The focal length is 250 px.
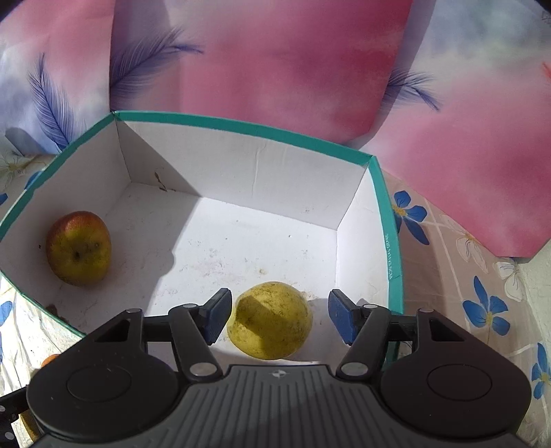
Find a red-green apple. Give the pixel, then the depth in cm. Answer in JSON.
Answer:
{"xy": [78, 249], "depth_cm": 17.0}

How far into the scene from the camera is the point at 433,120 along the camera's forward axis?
0.997 ft

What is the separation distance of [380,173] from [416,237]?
0.531 feet

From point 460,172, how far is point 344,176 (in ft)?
0.749

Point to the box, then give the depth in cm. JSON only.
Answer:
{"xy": [393, 248], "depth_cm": 15.2}

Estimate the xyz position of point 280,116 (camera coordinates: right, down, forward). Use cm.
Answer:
(0.3, -17.4, 35.9)

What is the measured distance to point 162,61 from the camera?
11.08 inches

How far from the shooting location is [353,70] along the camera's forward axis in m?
0.291

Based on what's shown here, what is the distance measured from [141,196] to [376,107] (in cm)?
35.0

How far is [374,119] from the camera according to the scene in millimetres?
354

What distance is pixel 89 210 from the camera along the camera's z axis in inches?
8.99

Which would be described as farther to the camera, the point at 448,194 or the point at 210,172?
the point at 448,194

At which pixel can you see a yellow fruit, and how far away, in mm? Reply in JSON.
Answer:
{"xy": [272, 321], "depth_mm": 135}

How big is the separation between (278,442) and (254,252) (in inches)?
8.89

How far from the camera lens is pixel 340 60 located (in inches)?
11.09

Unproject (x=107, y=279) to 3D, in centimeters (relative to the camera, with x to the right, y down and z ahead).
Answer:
(-17.0, 4.6, 21.2)

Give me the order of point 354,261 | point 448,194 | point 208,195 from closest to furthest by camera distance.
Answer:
point 354,261, point 208,195, point 448,194

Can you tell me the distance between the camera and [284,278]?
246 mm

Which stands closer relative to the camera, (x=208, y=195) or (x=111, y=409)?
(x=111, y=409)

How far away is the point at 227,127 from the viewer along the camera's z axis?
0.224 m
